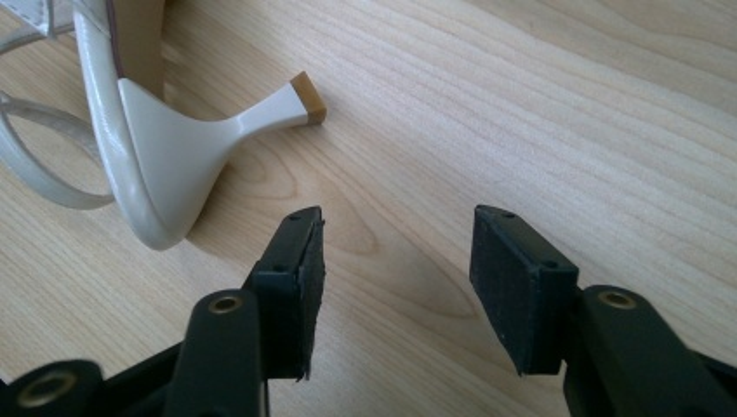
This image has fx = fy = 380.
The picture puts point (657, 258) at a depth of 0.124 meters.
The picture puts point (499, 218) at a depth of 0.090 meters.
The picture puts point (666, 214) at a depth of 0.126 meters.
